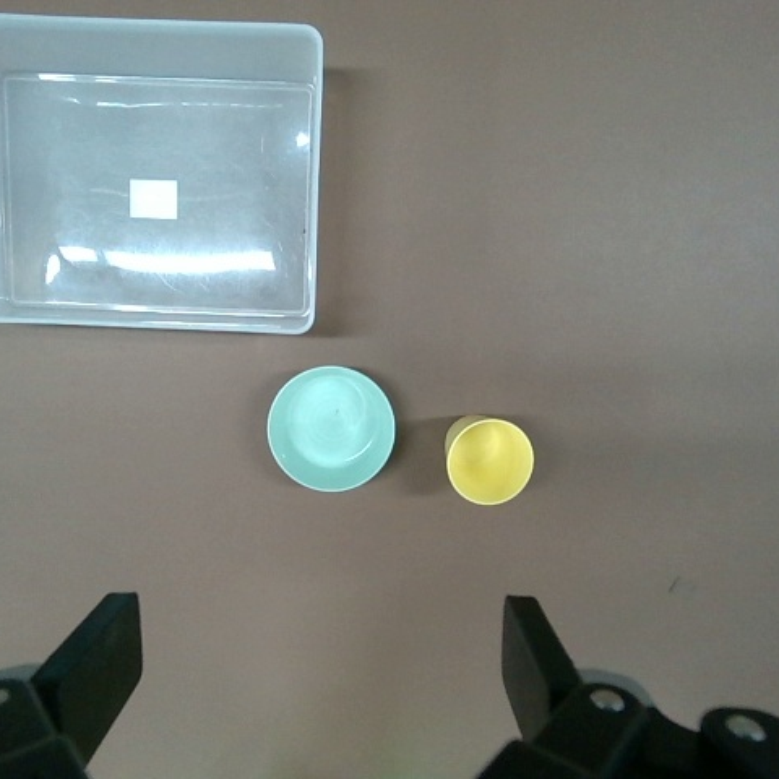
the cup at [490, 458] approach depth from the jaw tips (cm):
41.7
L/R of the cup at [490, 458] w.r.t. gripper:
right
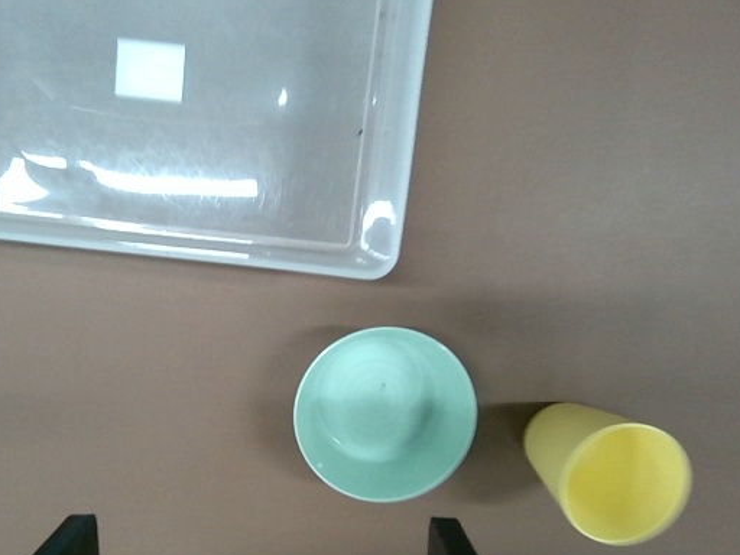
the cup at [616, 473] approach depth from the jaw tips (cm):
19.8
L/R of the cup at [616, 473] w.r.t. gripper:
right
